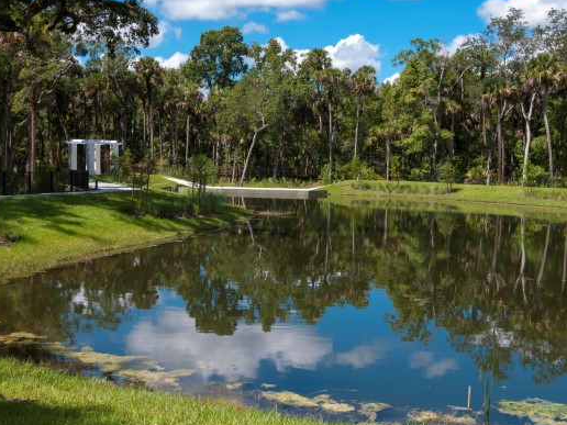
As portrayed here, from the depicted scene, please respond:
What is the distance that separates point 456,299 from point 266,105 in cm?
5527

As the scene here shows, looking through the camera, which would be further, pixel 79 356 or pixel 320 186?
pixel 320 186

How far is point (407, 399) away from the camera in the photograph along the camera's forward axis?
31.8 ft

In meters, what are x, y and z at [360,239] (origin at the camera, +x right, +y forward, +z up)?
(3.79, 30.08, -1.34)

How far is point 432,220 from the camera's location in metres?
40.9

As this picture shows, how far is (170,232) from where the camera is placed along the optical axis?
29.0 metres

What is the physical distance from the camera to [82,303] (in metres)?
15.7

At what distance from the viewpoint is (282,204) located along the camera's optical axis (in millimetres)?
52477

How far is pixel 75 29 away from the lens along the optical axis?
2544cm

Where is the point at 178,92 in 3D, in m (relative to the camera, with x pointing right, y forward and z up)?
(-12.63, 75.26, 14.48)

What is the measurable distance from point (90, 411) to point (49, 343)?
19.4ft

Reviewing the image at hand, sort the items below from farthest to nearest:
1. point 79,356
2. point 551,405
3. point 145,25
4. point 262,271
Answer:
point 145,25
point 262,271
point 79,356
point 551,405

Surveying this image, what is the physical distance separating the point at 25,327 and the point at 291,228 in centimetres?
2154

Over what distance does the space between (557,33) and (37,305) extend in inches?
2868

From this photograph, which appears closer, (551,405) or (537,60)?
(551,405)

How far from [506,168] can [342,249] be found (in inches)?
2249

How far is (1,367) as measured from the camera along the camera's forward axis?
28.4 feet

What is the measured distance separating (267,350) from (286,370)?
1.22m

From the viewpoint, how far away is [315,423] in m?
7.56

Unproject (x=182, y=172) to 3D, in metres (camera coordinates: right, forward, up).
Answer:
(-11.14, 69.49, 4.41)

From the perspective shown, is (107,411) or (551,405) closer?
(107,411)

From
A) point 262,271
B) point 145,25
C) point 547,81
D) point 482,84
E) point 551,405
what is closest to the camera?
point 551,405

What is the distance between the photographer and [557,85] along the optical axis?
193 feet
